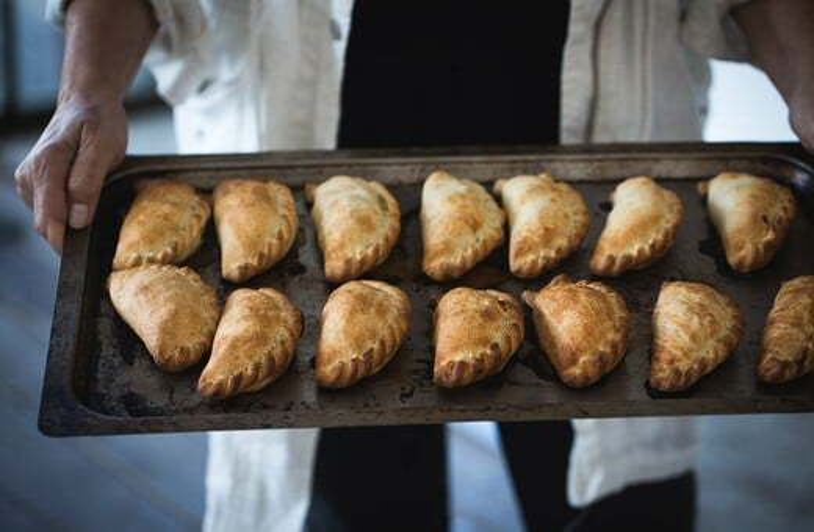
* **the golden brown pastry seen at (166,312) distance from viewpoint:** 1.20 metres
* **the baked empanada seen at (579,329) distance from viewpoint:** 1.20 metres
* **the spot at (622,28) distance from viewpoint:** 1.45 metres
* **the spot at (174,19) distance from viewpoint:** 1.41 metres
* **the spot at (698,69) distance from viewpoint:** 1.54 metres
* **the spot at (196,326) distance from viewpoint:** 1.20 metres
